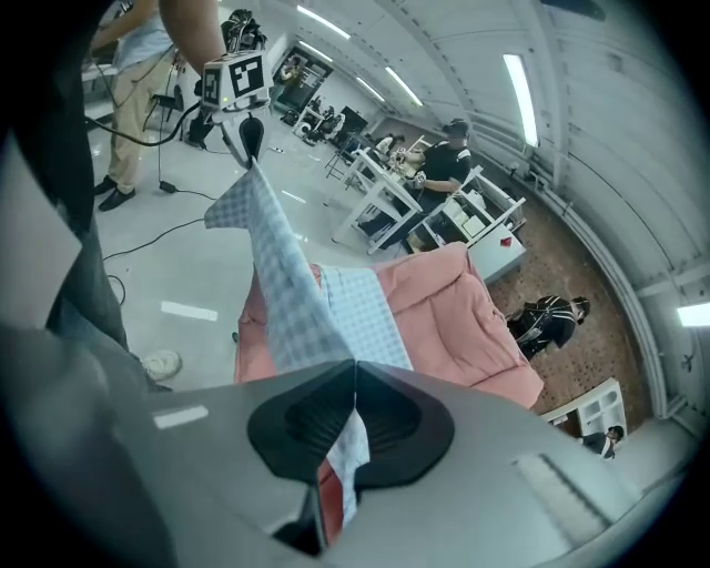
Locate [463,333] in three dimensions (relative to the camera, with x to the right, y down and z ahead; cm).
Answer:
(35.9, 18.8, 50.1)

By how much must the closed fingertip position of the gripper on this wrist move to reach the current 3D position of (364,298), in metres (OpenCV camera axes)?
(0.024, 0.001, 0.326)

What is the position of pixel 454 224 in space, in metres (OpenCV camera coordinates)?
(1.672, -0.936, 2.594)

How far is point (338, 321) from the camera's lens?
1.232 feet

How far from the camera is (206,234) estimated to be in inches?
31.64

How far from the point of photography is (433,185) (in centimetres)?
146.9

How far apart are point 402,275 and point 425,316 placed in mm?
189

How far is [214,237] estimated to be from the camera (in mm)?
832

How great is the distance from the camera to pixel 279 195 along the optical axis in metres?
1.521

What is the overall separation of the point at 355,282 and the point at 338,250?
126.6cm

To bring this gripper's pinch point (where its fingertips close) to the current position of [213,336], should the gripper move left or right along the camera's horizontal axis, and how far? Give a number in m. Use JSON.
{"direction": "left", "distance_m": 0.646}

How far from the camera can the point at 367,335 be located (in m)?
0.404

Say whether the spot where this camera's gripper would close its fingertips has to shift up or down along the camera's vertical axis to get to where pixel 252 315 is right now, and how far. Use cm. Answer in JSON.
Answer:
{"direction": "down", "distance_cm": 3.3}

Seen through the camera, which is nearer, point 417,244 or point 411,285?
point 411,285

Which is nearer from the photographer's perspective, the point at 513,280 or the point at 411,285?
the point at 411,285

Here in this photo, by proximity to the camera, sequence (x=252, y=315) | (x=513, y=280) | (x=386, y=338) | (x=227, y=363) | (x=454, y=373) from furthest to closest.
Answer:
1. (x=513, y=280)
2. (x=227, y=363)
3. (x=454, y=373)
4. (x=386, y=338)
5. (x=252, y=315)

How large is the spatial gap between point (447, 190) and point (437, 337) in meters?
1.557

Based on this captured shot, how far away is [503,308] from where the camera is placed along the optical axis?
216.4 centimetres

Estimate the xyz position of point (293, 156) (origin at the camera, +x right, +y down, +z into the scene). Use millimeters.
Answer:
(-1121, -2111, 2417)

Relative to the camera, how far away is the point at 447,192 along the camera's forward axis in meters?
1.540

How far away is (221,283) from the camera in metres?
0.742

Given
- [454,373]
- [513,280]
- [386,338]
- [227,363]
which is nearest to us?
[386,338]

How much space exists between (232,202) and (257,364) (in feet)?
1.139

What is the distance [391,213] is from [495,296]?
2.268 m

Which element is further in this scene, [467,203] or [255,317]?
[467,203]

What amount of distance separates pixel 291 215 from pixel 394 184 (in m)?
0.980

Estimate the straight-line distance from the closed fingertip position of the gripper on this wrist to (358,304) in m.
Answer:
0.314
